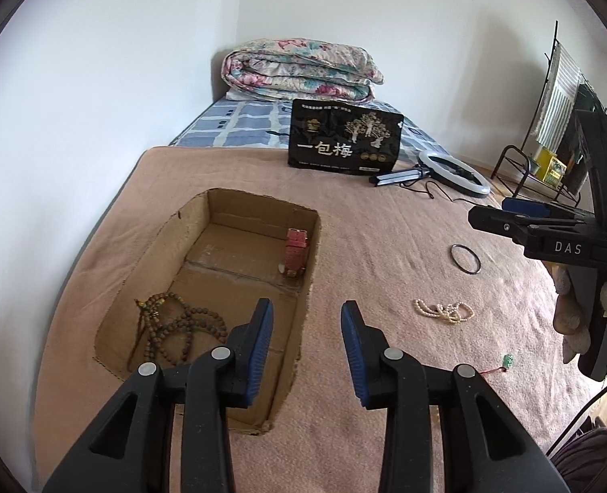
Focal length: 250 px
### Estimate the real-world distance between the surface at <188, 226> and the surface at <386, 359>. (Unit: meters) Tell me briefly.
Approximately 0.296 meters.

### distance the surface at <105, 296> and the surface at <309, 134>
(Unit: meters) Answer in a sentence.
My estimate is 0.453 meters.

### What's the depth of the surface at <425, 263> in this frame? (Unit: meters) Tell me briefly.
About 0.357 meters.

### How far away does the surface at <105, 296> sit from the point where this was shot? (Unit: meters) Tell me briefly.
Approximately 0.238 meters.

